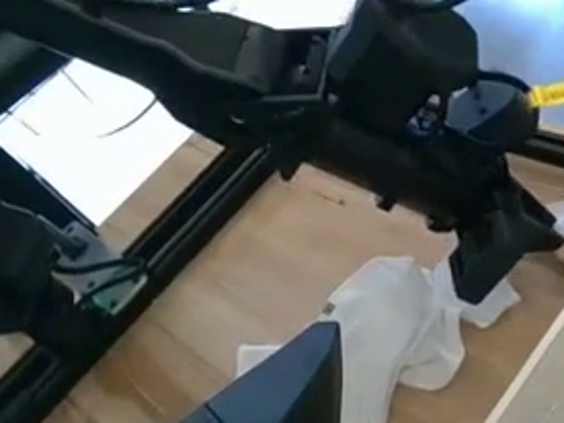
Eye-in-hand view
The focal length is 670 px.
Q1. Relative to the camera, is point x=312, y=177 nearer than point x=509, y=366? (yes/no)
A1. no

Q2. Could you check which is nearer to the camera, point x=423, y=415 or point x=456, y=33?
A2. That would be point x=456, y=33.

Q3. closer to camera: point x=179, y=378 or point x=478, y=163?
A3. Point x=478, y=163.

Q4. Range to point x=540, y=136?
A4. 56.2 centimeters or so.

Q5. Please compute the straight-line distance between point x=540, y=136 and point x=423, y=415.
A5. I get 26.7 centimeters.

